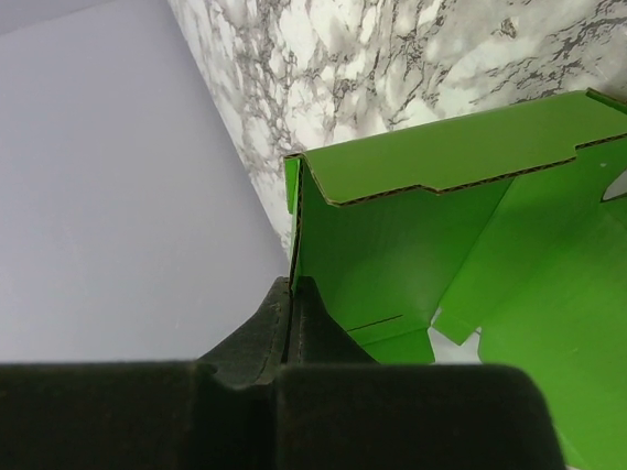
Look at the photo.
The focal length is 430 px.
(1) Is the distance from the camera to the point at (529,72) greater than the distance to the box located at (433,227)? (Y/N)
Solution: N.
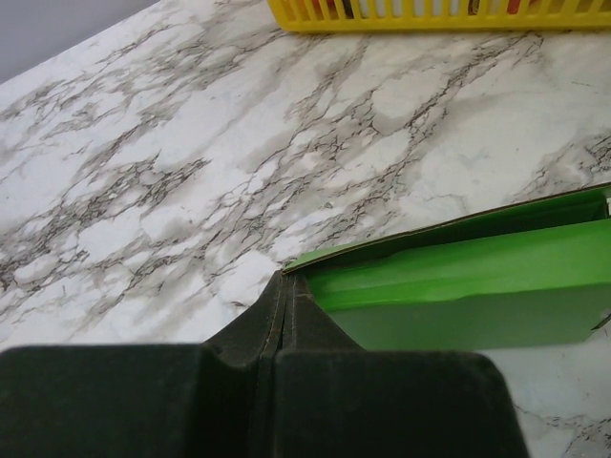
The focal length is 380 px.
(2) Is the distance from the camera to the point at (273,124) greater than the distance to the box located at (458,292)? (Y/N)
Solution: Y.
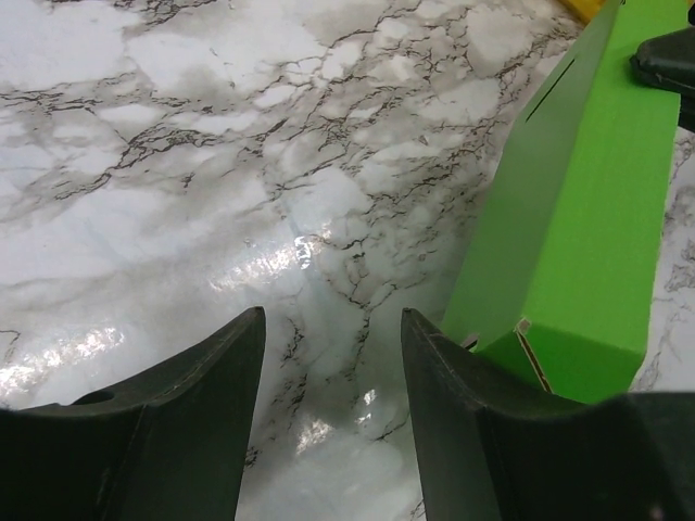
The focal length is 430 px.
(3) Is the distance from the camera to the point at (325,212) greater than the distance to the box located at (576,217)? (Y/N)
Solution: Y.
